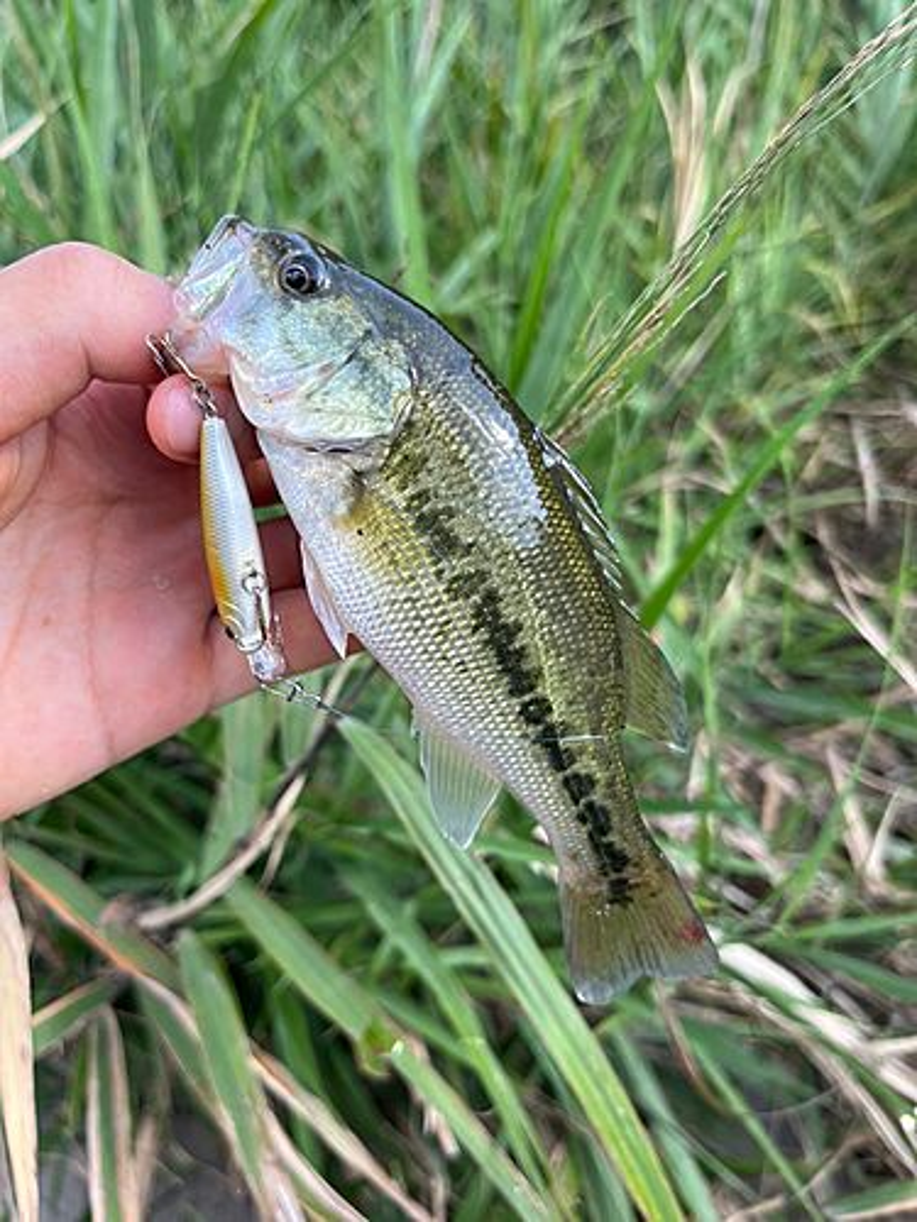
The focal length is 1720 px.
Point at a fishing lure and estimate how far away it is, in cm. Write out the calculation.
Position in the image: (231, 538)
Opposite edges: (167, 333), (279, 695)
Apparent size = √((279 − 167)² + (695 − 333)²) = 379 px
Real size ≈ 6.2 cm
Distance = focal length × real size ÷ apparent size = 1720 × 6.2 ÷ 379 = 28.1 cm
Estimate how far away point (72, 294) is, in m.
0.283
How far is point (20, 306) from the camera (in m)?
0.283
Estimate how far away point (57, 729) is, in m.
0.315
